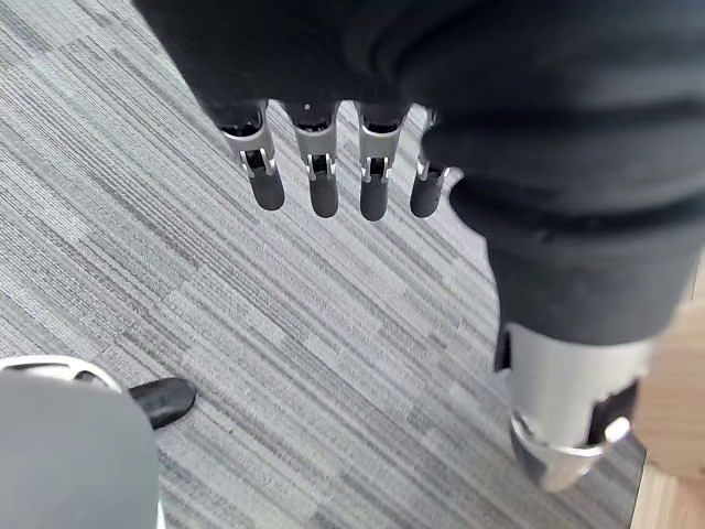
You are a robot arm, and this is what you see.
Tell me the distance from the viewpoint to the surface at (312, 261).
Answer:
approx. 65.6 cm
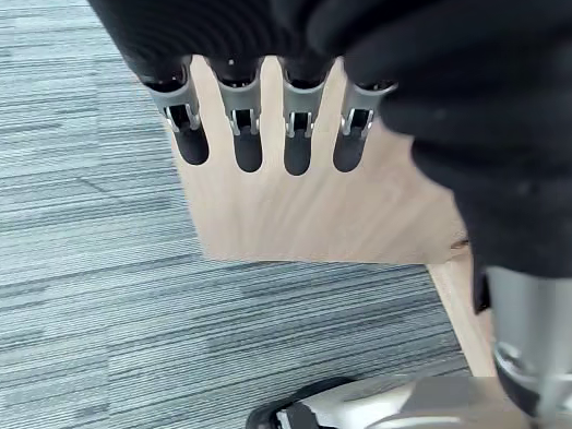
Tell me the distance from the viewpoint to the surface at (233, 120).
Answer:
approx. 14.5 cm
